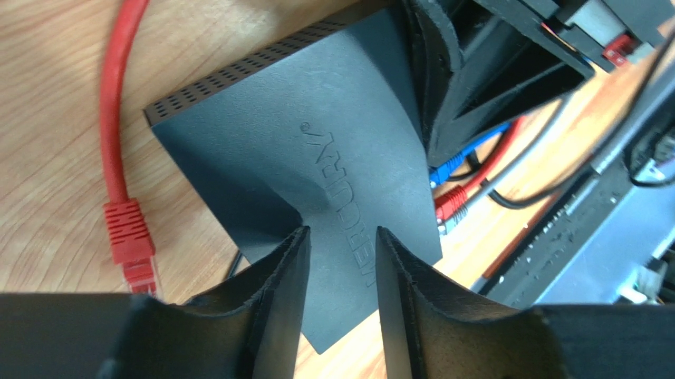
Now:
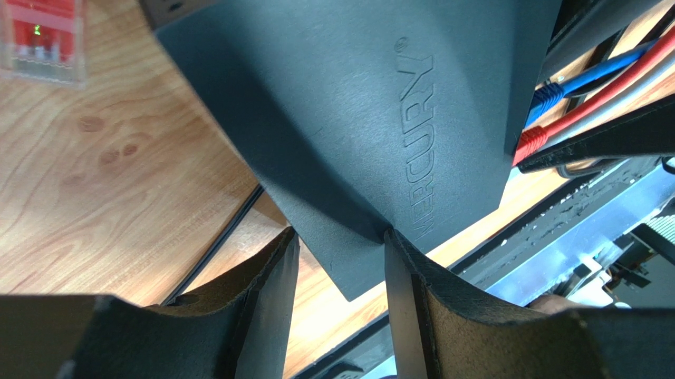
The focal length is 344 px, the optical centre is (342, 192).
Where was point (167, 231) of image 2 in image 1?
[176, 296]
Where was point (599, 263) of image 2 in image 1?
[643, 292]
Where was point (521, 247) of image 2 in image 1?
[525, 281]
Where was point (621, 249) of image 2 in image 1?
[658, 273]
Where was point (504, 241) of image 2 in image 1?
[501, 278]
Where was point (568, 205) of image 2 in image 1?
[554, 233]
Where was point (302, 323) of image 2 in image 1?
out of view
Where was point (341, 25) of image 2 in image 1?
[254, 136]
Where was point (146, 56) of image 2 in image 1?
[149, 175]
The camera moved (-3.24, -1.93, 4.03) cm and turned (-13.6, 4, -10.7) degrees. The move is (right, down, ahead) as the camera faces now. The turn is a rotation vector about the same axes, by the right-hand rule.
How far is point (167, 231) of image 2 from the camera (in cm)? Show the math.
Same point in image 1: (176, 296)
Lens distortion: small
Corrected for the turn = (176, 296) rotated by (13.6, -4, 10.7) degrees = (142, 180)
Disparity in y = 180 - 231 = -51 px
Pixels from centre = 180 - 192 = -12 px
Depth = (focal length * move down - pixels from centre * move ahead) / disparity = (344 * (-1.93) - (-12) * 4.03) / (-51) = (-663.92 - (-48.36)) / (-51) = -615.56 / (-51) = 12.1 cm
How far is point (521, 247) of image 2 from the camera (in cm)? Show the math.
Same point in image 1: (525, 281)
Lens distortion: small
Corrected for the turn = (525, 281) rotated by (13.6, -4, 10.7) degrees = (478, 224)
Disparity in x = 478 - 521 = -43 px
Pixels from centre = 478 - 342 = 136 px
Depth = (focal length * move right - pixels from centre * move ahead) / disparity = (344 * (-3.24) - 136 * 4.03) / (-43) = (-1114.56 - 548.08) / (-43) = -1662.64 / (-43) = 38.7 cm
